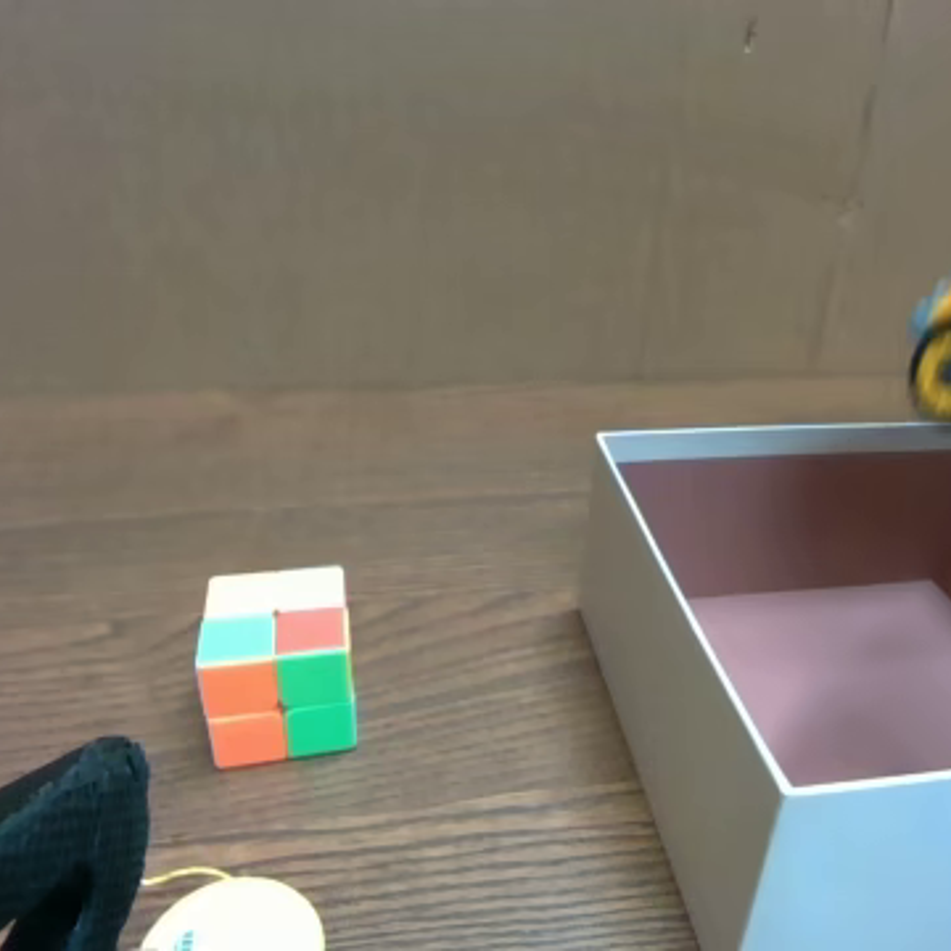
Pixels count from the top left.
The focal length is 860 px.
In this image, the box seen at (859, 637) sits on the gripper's right.
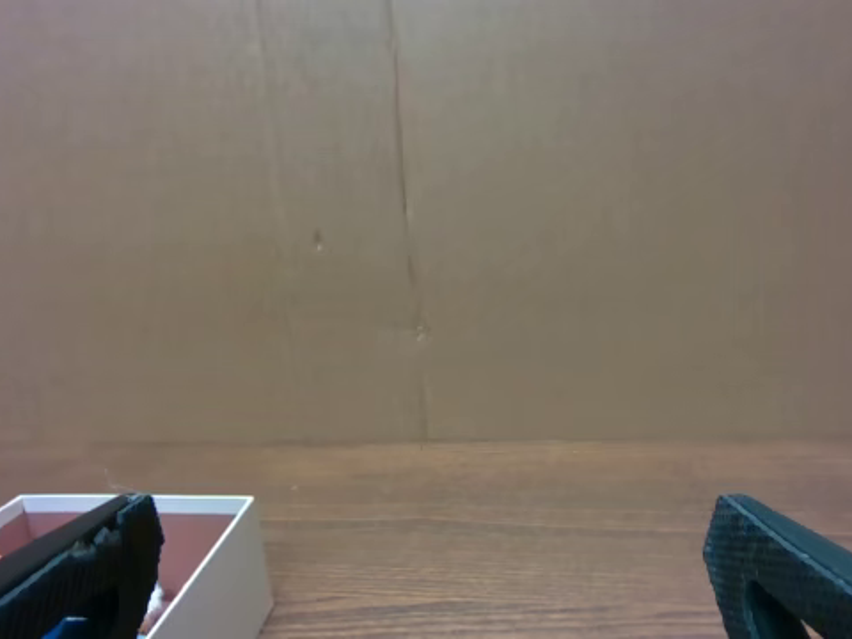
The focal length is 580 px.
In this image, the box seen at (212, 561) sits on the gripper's left.
